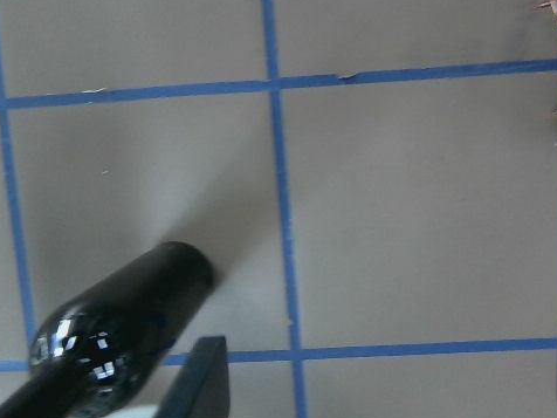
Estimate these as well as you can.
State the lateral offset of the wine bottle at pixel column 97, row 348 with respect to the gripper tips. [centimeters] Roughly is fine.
left: 15 centimeters
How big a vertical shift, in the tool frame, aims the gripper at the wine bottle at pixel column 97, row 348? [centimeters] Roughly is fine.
down: 7 centimeters
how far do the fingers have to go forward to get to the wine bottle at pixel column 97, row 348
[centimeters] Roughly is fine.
roughly 13 centimeters
